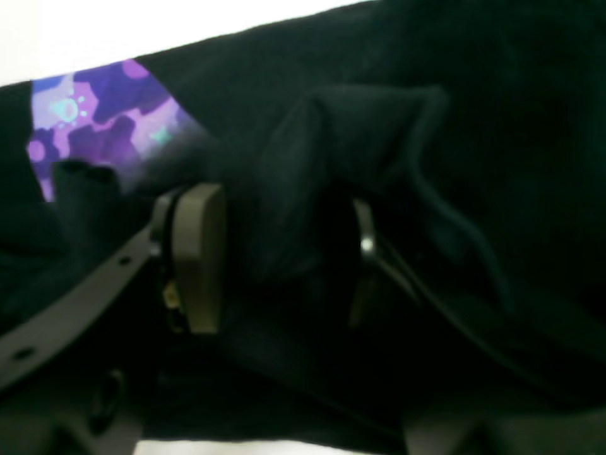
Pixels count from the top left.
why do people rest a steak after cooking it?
resting lets the juices settle back into the meat so fewer run out when you slice it.
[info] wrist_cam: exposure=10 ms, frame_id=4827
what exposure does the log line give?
the log line gives an exposure of 10 ms.
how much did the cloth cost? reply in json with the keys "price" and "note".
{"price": null, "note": "can't tell the price from a photo"}
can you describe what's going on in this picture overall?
a close-up shows a rumpled piece of dark fabric with a patterned patch near the upper left, lying on a pale surface. two dark gripper fingers reach in from the bottom of the view, one on each side. the fabric is bunched up between and around them.
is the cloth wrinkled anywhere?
yes, it's bunched up into folds.
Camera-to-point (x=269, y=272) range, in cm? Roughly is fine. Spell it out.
ten centimetres
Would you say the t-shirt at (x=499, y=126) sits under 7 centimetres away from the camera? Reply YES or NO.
NO
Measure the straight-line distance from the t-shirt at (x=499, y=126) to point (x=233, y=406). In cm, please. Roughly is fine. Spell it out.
twelve centimetres
